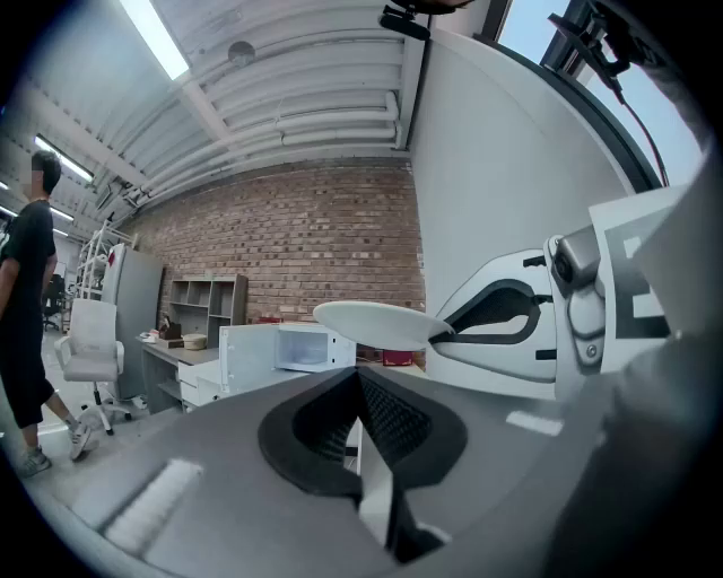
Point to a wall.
(x=295, y=237)
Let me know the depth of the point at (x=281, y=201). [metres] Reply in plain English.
Its depth is about 1.35 m.
